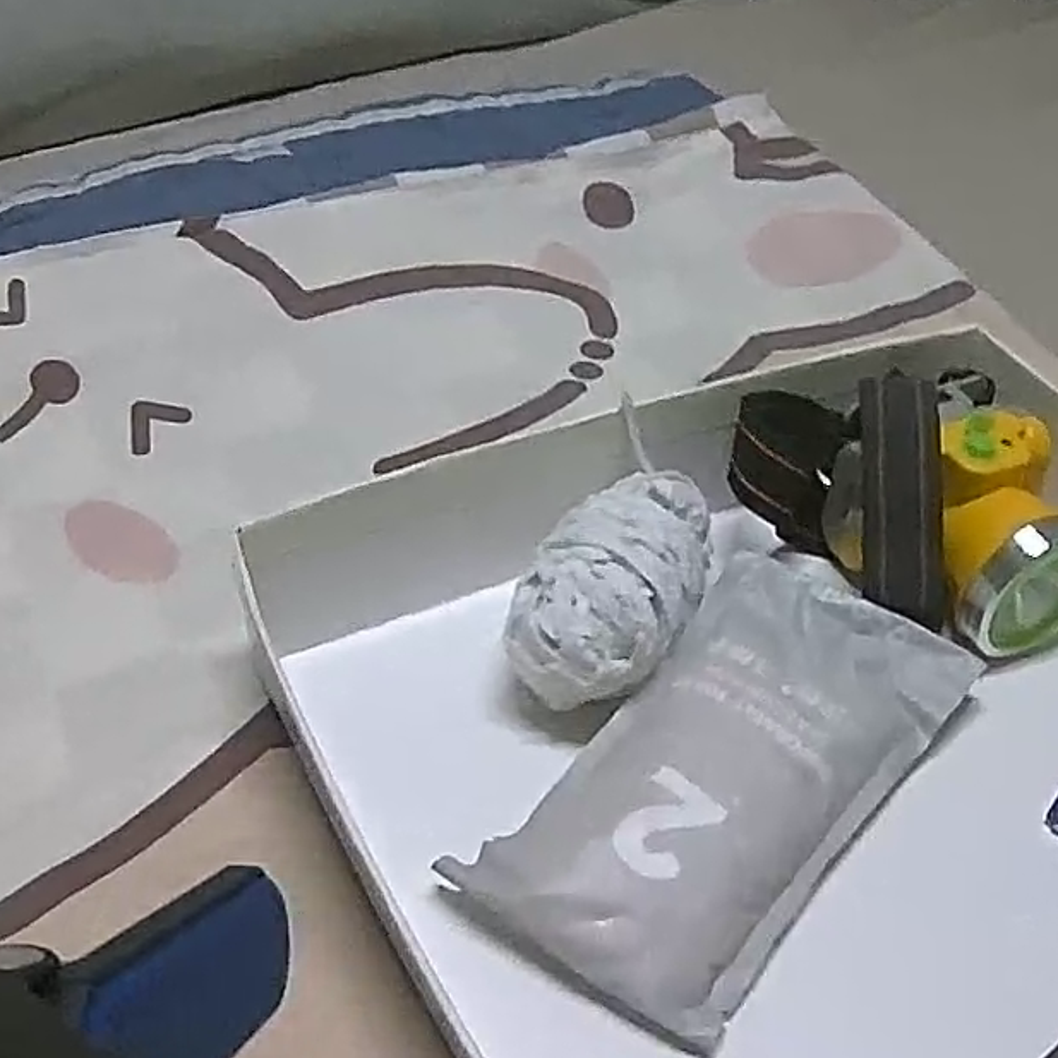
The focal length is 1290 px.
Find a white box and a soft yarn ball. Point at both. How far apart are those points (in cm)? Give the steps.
White box: pixel (300, 609), depth ≈ 34.8 cm
Soft yarn ball: pixel (601, 597), depth ≈ 33.6 cm
Gap across the image ≈ 8.6 cm
Depth gap = 34.8 − 33.6 = 1.2 cm
Distance = √(gap across the image² + depth gap²) = √(8.6² + 1.2²) = 8.7 cm
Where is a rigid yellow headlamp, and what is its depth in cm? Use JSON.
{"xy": [993, 542], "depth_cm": 37.3}
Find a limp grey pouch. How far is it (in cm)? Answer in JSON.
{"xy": [712, 837], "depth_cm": 30.7}
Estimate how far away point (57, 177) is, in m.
0.52
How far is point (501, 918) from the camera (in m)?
0.31
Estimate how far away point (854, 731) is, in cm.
34.2
